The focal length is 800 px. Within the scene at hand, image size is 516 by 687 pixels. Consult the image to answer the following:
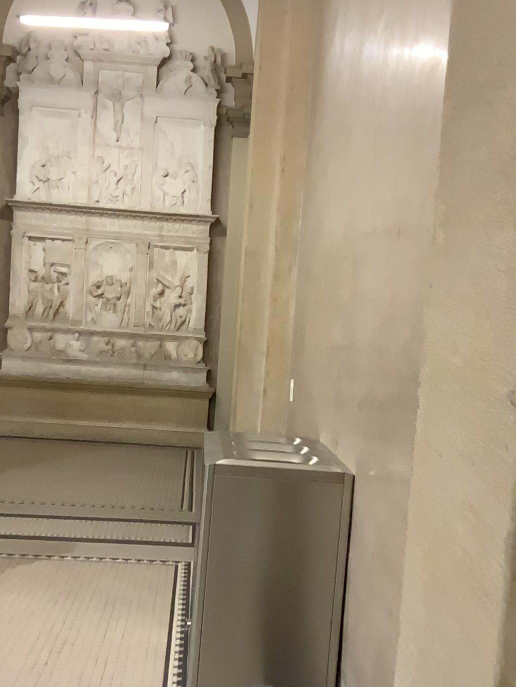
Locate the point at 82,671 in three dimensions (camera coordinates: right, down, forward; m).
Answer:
(-0.75, 1.40, 3.32)

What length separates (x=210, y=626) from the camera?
3008mm

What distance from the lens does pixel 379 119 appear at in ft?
10.0

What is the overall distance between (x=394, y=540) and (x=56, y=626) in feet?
6.97

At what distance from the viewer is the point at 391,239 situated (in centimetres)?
277

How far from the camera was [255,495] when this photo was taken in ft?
9.89

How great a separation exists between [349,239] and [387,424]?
123 centimetres

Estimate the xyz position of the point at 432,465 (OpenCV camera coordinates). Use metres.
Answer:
(0.33, 0.23, 1.50)

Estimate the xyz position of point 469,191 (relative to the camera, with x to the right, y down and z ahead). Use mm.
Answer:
(371, -266, 1418)

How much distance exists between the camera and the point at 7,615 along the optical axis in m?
3.87

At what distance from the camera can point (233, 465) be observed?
3.01 metres

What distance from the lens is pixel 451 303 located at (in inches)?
58.2

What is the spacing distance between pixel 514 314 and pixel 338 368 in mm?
2651

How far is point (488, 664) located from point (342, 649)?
6.15 ft

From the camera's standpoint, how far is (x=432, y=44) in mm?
2604

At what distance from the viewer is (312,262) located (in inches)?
180

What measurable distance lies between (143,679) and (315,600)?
87 cm
